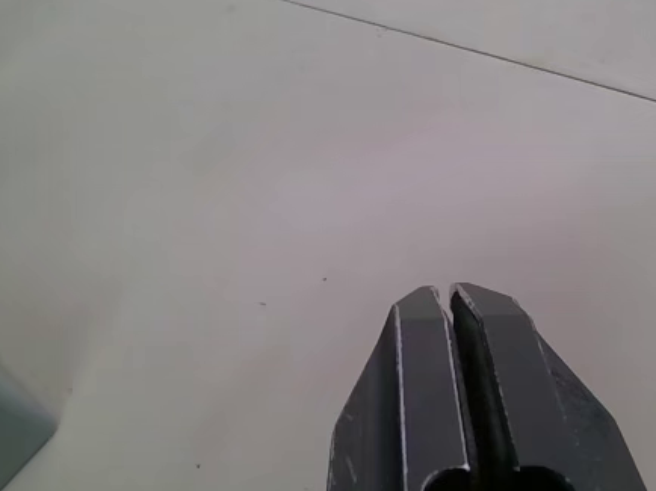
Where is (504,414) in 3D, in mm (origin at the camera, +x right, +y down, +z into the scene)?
(19, 18, 62)

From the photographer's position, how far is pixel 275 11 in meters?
0.269

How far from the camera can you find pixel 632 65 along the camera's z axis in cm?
19.1

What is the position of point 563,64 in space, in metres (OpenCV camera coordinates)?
(0.081, -0.063, 0.201)

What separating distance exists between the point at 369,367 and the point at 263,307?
0.328 ft

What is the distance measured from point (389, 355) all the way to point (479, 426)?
14 millimetres

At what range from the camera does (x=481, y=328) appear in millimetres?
74

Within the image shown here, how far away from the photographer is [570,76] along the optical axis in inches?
7.74

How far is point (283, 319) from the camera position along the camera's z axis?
16.5 cm

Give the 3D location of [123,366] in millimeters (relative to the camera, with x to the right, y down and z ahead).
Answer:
(-59, 35, 175)

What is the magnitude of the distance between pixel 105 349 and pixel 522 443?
0.492ft

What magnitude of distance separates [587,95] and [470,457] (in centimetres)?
16.3

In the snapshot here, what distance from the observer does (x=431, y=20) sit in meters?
0.235

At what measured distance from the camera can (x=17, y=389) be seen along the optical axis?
17.7 centimetres

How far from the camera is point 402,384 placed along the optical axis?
0.067 m

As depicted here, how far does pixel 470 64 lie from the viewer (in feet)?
0.698
